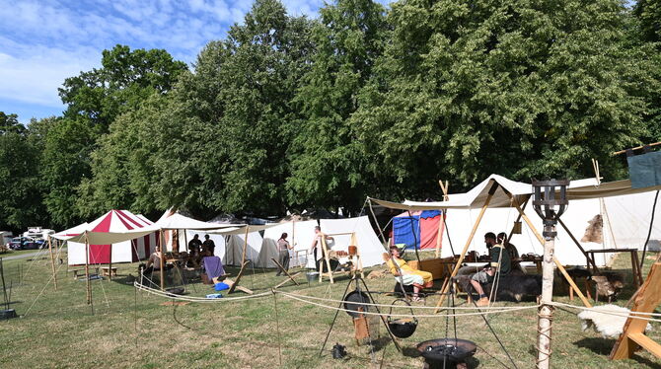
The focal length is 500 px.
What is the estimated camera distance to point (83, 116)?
44.6 m

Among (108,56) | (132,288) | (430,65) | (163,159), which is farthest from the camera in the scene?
(108,56)

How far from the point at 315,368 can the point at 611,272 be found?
18.1ft

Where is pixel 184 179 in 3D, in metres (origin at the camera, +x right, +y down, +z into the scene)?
(-7.44, -0.28, 25.64)

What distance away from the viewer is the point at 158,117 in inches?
1125

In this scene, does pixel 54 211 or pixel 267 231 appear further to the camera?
pixel 54 211

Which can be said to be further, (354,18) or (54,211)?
(54,211)

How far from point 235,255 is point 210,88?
36.0ft

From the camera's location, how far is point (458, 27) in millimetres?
17312

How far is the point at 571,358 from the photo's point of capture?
222 inches

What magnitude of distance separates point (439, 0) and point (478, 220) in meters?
11.8

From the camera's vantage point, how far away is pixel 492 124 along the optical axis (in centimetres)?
1636

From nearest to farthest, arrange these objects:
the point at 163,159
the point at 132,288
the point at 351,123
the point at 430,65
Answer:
the point at 132,288, the point at 430,65, the point at 351,123, the point at 163,159

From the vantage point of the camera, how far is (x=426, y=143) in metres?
18.0

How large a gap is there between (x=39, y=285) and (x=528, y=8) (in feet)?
59.0

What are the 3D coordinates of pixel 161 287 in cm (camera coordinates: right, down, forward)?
(-424, 258, 1256)

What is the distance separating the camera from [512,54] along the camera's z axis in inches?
629

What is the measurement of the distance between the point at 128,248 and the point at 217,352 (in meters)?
18.9

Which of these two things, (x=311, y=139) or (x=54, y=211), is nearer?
(x=311, y=139)

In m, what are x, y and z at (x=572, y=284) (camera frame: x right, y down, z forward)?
(3.86, 1.59, 7.98)

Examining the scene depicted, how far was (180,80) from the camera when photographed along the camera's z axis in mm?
27016

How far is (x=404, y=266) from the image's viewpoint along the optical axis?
9.27m

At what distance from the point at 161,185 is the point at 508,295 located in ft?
70.6
